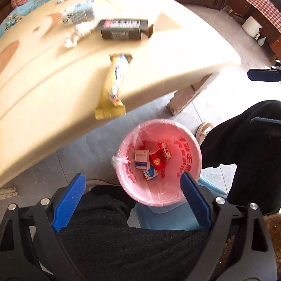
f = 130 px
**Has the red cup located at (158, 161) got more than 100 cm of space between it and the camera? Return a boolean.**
false

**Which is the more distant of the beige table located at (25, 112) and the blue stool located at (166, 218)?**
the blue stool

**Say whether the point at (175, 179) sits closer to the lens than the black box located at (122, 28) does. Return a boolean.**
false

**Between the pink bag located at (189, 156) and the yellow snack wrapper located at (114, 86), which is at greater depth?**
the pink bag

